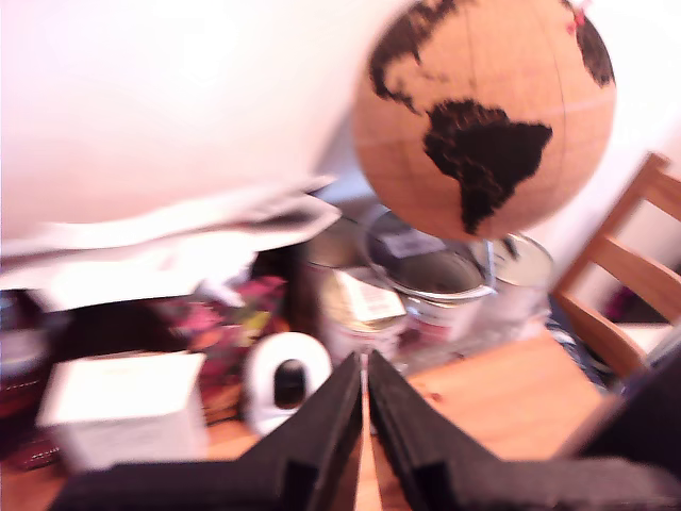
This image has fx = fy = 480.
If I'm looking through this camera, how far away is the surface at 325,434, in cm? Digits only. 9
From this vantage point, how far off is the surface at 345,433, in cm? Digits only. 9
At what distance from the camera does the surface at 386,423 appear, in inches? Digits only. 4
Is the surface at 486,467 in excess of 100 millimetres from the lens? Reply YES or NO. NO.
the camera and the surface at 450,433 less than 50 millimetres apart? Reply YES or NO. NO.
